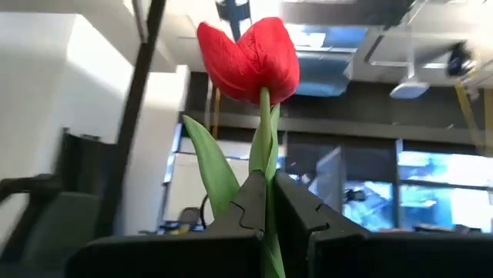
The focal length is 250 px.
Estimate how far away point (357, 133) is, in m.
3.461
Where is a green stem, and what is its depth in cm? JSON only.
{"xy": [266, 136], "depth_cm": 11.2}
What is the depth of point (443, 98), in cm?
351.5
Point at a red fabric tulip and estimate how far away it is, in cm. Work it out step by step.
Location: (250, 65)
Endpoints: (205, 66), (297, 59)
Span in pixels = sqrt((297 - 205)^2 + (66 - 59)^2) = 92 px
True span ≈ 4.7 cm
Distance from the camera = focal length * true span / span in pixels = 250 * 4.7 / 92 = 12.8 cm
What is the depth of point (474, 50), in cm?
292.8
